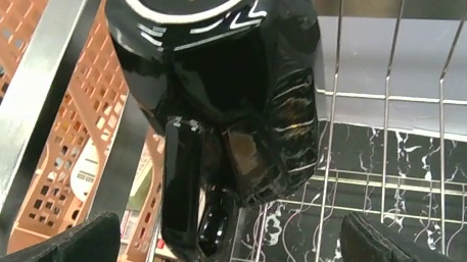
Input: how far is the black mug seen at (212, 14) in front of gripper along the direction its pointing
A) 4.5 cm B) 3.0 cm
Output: B) 3.0 cm
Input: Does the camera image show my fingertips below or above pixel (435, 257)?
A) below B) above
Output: B) above
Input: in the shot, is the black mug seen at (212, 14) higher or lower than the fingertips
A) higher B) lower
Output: A) higher
